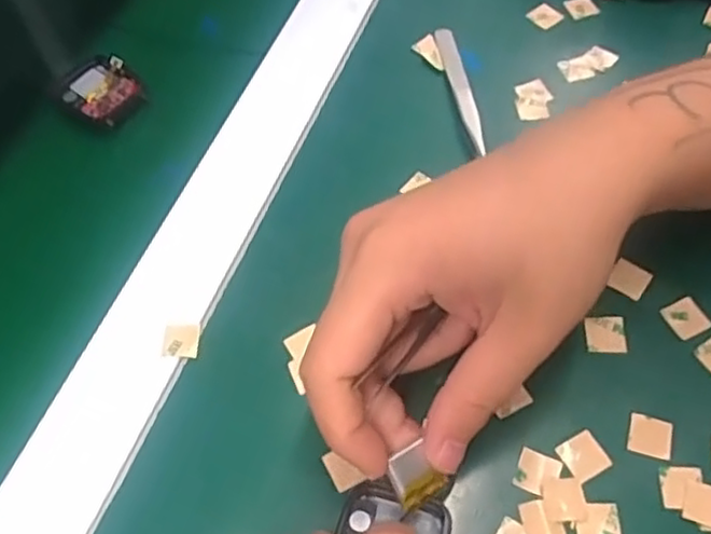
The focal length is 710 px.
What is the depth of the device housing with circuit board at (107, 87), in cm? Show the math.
Edges: (73, 119), (131, 69)
Physical size ≈ 3.9 cm
Size in pixels = √((131 − 73)² + (119 − 69)²) = 77 px
Distance = focal length × physical size / size in pixels = 710 × 3.9 / 77 = 36.0 cm
